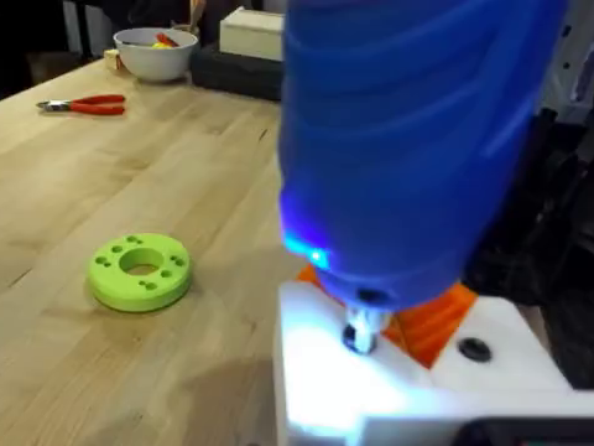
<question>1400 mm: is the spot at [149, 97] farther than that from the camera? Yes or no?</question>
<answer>no</answer>
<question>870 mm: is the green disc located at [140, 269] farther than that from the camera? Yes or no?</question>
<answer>no</answer>
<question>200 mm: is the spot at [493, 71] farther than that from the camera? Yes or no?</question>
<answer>no</answer>
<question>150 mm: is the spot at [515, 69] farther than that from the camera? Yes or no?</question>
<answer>no</answer>
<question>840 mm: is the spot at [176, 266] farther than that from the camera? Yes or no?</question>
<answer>no</answer>
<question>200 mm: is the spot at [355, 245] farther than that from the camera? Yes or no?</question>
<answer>no</answer>
